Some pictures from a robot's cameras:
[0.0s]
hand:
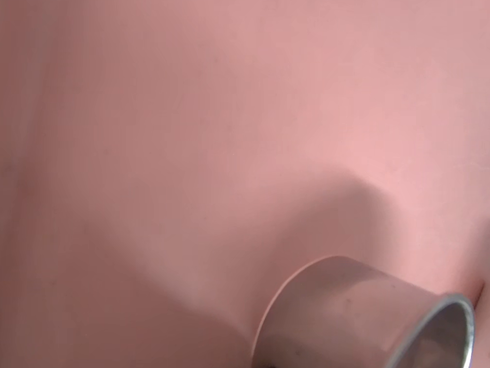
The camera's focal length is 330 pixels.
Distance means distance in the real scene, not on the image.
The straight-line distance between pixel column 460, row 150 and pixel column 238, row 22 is 4.8 in.
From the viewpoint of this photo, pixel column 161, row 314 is 2.9 in away.
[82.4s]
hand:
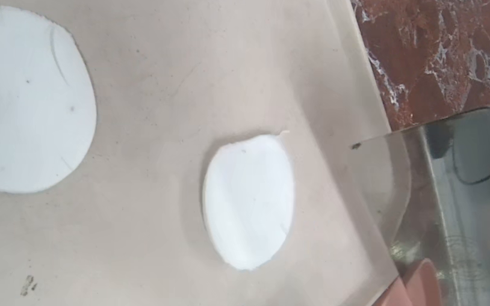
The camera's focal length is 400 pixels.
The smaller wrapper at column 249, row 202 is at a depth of 8.7 in.
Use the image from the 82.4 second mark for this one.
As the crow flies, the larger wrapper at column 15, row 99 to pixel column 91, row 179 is 1.7 in.
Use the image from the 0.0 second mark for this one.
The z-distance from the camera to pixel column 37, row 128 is 2.1 in.
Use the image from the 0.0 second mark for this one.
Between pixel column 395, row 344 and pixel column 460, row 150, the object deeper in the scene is pixel column 460, row 150.
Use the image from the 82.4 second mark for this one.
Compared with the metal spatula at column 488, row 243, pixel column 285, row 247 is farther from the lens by 2.1 in.
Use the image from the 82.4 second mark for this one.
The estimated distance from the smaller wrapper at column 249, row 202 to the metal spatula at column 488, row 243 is 4.2 in.
